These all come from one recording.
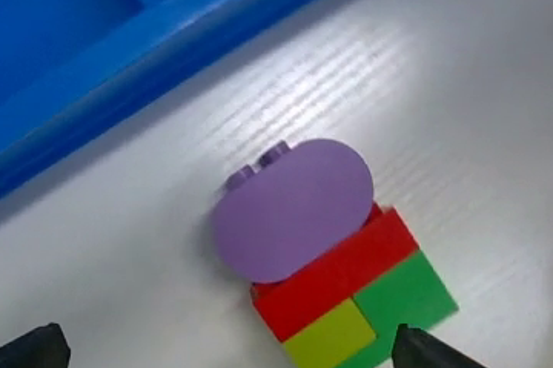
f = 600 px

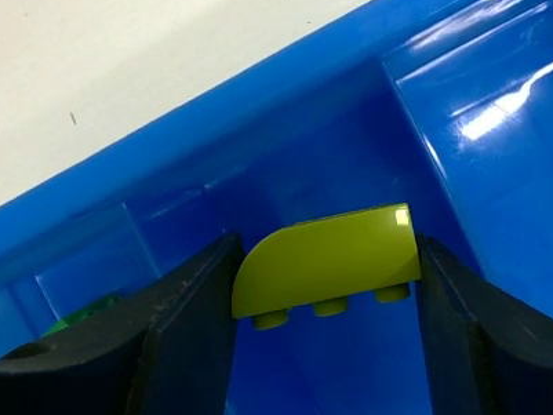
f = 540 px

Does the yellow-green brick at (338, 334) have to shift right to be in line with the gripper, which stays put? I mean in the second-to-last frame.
no

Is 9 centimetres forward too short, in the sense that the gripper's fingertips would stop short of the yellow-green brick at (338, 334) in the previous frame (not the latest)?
no

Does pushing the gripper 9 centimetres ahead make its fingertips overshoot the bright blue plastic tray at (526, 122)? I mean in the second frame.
yes

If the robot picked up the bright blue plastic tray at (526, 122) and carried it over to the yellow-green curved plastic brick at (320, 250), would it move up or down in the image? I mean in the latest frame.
down

